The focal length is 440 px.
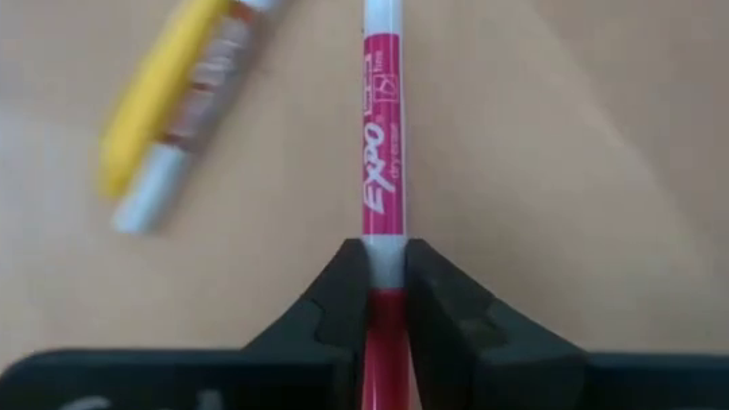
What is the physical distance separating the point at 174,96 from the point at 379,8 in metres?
0.070

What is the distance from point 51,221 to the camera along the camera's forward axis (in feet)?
0.484

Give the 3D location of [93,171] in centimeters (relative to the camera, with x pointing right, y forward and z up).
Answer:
(-9.4, 14.5, 1.1)

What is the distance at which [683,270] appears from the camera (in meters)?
0.101

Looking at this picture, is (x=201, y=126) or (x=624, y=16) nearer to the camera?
(x=624, y=16)

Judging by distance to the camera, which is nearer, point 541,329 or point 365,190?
point 541,329

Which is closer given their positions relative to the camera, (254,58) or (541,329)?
(541,329)

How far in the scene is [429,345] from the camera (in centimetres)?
8.5

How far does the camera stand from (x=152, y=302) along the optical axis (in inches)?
5.26

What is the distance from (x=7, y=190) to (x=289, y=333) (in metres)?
0.155

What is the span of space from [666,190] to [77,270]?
0.173 meters

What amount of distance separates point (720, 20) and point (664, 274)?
6.1 centimetres

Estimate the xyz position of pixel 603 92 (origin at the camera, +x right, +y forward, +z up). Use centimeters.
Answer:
(5.9, 10.9, 2.8)

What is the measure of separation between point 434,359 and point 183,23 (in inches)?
4.75

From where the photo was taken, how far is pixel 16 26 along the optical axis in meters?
0.163

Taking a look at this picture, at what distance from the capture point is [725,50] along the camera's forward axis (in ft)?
0.338

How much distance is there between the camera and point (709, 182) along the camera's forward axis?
0.101 metres

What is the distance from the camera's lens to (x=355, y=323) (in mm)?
65

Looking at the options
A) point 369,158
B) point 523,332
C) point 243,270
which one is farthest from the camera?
point 243,270

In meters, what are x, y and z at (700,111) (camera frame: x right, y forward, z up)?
(0.078, 0.103, 0.022)

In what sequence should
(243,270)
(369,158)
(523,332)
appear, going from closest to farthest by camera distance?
(523,332)
(369,158)
(243,270)

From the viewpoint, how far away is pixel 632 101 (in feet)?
0.350

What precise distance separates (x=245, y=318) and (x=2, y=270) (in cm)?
10.1
